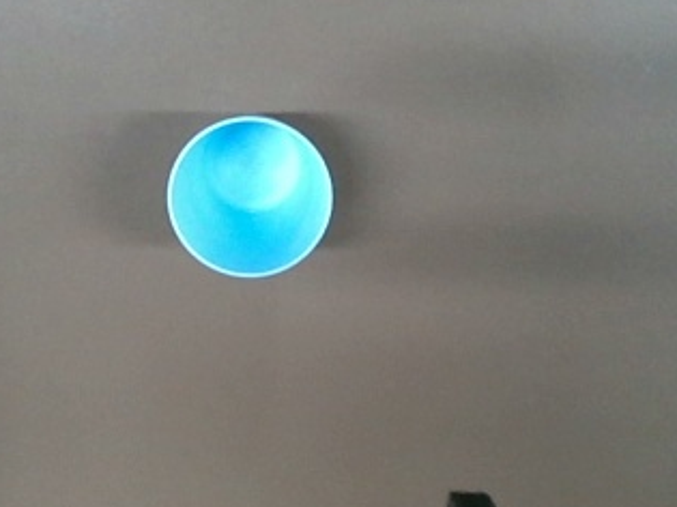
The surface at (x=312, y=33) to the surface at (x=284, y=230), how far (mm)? approx. 107 millimetres
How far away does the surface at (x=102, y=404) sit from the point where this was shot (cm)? approx. 50 centimetres
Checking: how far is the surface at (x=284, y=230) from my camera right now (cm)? approx. 44 centimetres
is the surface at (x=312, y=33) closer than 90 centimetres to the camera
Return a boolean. true
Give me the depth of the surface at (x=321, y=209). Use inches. approx. 16 inches
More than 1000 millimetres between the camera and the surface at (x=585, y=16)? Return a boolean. false
